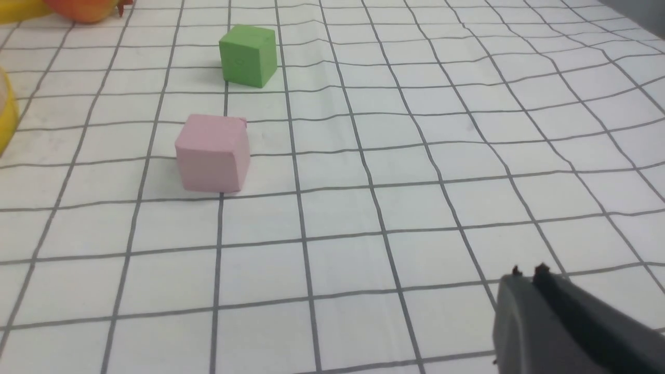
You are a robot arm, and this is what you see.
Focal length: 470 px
measured depth of the spot at pixel (335, 360) = 249 millimeters.
the spot at pixel (476, 133) depth (from camera) = 405 millimeters.
spatial distance the spot at pixel (335, 360) to the spot at pixel (26, 230) = 211 millimeters.
